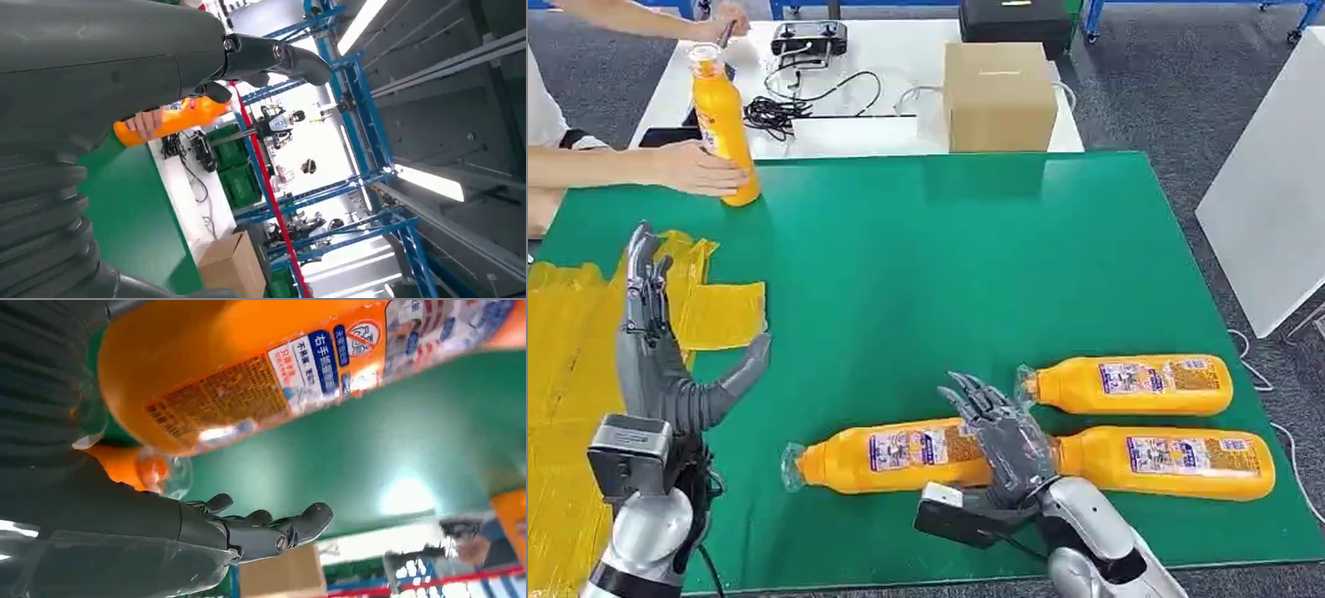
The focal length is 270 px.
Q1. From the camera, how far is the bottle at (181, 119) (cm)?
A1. In camera coordinates, the bottle at (181, 119) has a depth of 65.2 centimeters.

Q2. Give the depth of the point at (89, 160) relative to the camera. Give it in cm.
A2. The camera is separated from the point at (89, 160) by 50.2 centimeters.

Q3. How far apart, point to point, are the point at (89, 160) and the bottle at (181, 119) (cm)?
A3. The actual distance between the point at (89, 160) and the bottle at (181, 119) is close to 21.9 centimeters.

